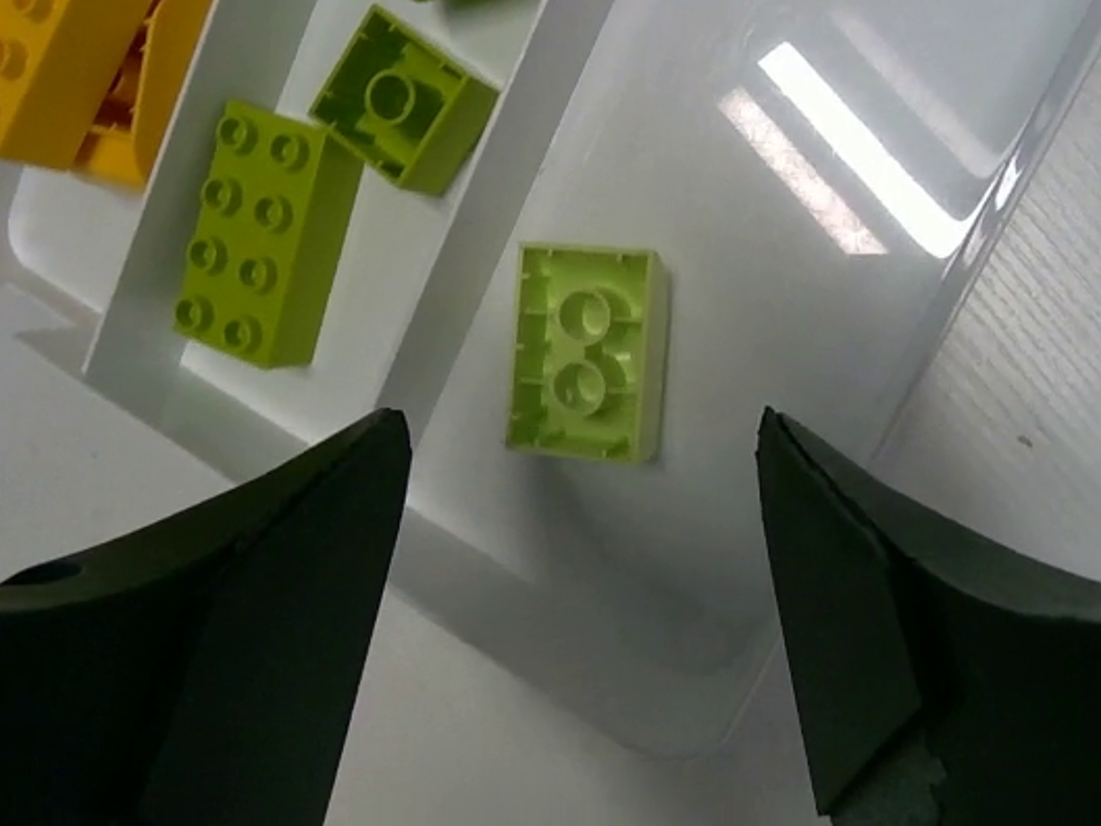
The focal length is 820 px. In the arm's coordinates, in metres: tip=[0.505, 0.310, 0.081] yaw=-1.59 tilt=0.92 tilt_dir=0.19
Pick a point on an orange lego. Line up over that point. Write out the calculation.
Orange lego: at (44, 34)
Spot straight below the gripper: (626, 415)
Offset right in the picture: about -0.140 m
Offset up in the picture: about 0.090 m
Picture right, in the arm's axes = (cos(yaw), sin(yaw)) = (cos(-1.59), sin(-1.59)) = (-0.019, -1.000)
Picture up, in the arm's axes = (-sin(yaw), cos(yaw)) = (1.000, -0.019)
Move = offset right * picture right + offset up * picture up = -0.140 * (-0.019, -1.000) + 0.090 * (1.000, -0.019) = (0.093, 0.138) m
Goal = tip + move = (0.505, 0.310) + (0.093, 0.138) = (0.598, 0.448) m
Distance to move = sqrt(0.093^2 + 0.138^2) = 0.166 m
Already lined up (within 0.02 m)? 0.166 >= 0.02, so no
